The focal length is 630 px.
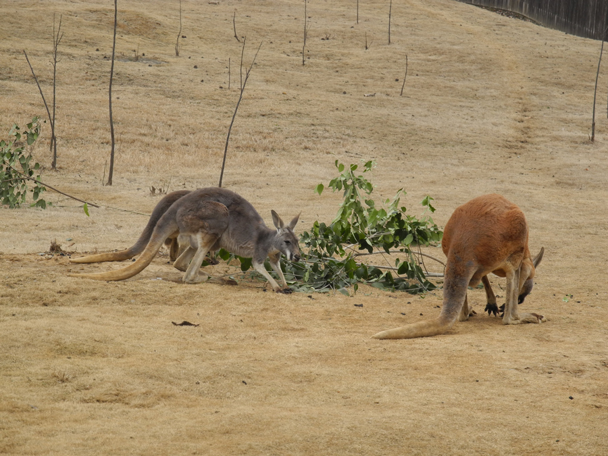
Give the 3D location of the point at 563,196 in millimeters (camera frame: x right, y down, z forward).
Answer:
(5737, -701, 13828)

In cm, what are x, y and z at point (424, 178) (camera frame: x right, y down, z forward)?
(290, -118, 1504)

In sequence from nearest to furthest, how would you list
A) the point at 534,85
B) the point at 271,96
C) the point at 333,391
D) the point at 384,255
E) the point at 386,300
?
the point at 333,391
the point at 386,300
the point at 384,255
the point at 271,96
the point at 534,85

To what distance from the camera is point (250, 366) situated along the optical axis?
402 cm

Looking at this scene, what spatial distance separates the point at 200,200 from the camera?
6.34m

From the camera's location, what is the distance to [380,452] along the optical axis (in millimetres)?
2994

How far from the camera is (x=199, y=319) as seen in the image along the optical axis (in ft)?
16.7

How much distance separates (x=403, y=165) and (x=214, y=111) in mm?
6243

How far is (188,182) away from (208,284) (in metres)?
7.43

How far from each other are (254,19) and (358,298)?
84.6 feet

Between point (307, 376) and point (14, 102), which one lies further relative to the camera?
point (14, 102)

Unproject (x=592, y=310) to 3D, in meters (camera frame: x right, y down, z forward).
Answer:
(2.76, 0.79, 5.97)

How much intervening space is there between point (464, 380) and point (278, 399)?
1.20 meters

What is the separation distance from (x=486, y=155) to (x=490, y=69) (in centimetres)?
977

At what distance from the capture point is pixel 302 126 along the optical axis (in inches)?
732

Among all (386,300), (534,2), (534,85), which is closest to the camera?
(386,300)

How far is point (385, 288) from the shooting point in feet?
21.7

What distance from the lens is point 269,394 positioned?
12.0ft

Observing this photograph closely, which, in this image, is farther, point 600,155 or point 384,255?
point 600,155

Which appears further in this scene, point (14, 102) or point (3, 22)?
point (3, 22)

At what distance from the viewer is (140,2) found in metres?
29.7

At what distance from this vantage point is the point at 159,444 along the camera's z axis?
2.95 meters

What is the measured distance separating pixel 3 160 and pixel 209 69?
1421 centimetres
